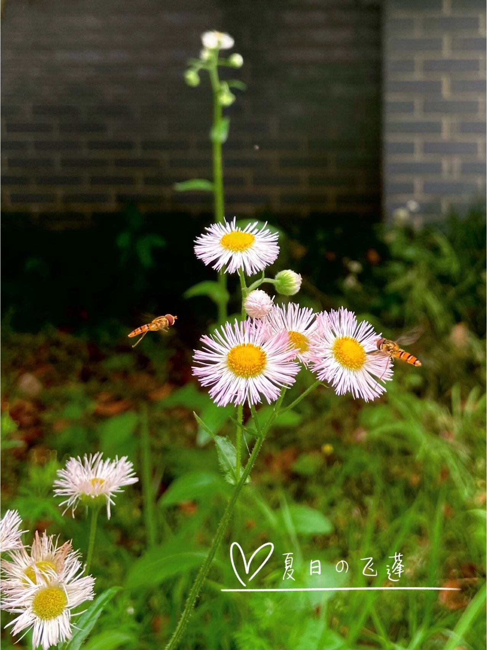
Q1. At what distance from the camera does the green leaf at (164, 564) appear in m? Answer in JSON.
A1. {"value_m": 0.211}

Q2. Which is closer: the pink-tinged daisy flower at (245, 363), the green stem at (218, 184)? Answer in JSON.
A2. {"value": "pink-tinged daisy flower"}

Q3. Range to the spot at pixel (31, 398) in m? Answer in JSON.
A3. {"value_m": 0.333}

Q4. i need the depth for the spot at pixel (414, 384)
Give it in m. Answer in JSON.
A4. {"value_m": 0.352}

